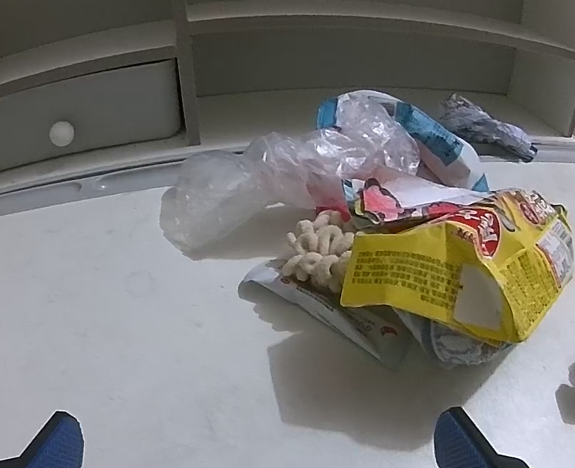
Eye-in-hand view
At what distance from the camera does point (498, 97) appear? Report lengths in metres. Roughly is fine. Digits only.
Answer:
0.58
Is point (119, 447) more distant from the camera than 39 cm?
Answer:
no
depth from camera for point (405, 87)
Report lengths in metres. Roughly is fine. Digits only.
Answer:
0.57
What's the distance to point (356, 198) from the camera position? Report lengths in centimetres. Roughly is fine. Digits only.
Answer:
25
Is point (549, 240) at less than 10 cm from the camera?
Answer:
no
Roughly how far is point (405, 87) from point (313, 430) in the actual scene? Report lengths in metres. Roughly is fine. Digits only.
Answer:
0.50
